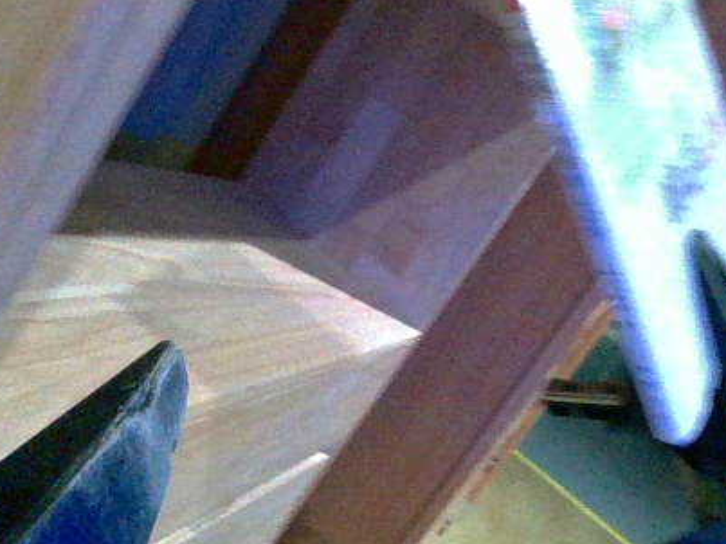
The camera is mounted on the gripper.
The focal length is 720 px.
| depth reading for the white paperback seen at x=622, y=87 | 260 mm |
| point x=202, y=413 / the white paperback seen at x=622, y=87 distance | 288 mm |
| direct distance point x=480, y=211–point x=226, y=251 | 252 mm |
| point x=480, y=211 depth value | 714 mm |
